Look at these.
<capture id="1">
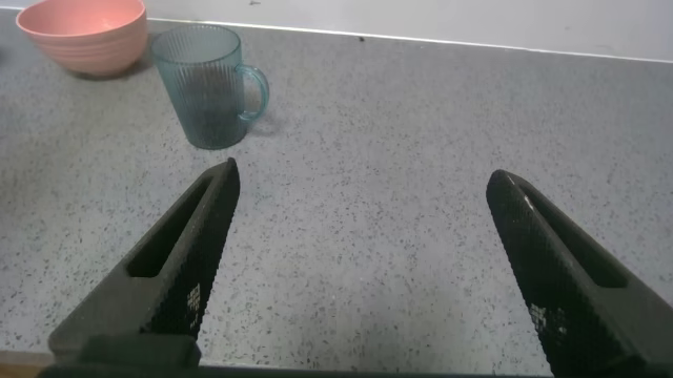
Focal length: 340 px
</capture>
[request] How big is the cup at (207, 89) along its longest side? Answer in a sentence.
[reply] I make the cup at (207, 89) about 0.133 metres.
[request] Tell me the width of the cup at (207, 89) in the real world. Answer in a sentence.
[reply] I'd put it at 0.090 metres.
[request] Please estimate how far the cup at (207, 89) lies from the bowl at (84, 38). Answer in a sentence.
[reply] It comes to 0.211 metres.
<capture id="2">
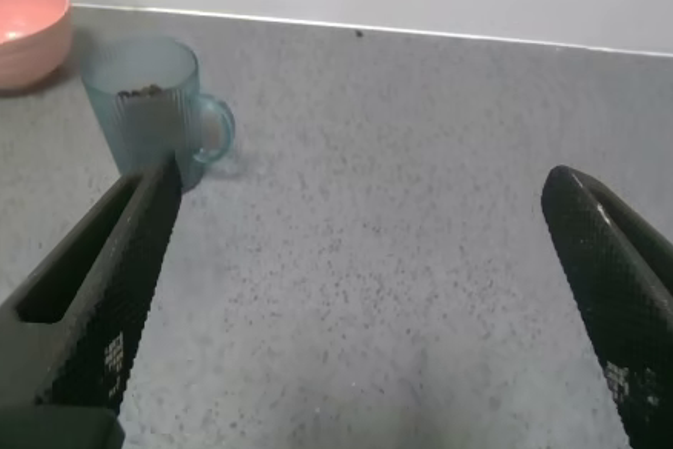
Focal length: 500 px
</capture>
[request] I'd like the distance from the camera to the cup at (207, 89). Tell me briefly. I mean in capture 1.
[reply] 0.329 metres.
